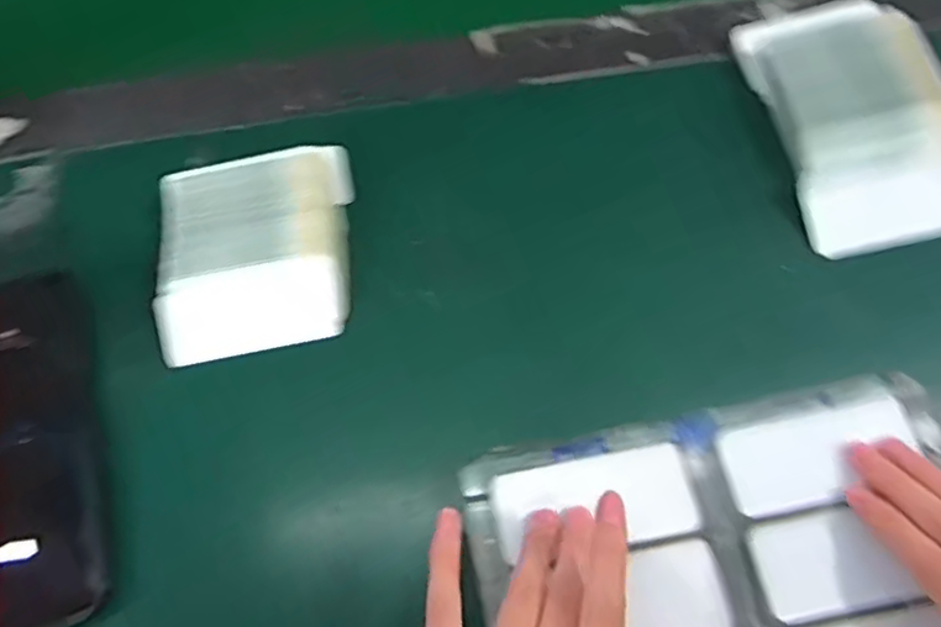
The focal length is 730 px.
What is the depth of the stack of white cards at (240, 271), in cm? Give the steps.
Opposite edges: (257, 155), (257, 353)
Physical size ≈ 10.0 cm
Size in pixels = 353 - 155 = 198 px
Distance = focal length · physical size / size in pixels = 730 · 10.0 / 198 = 36.9 cm
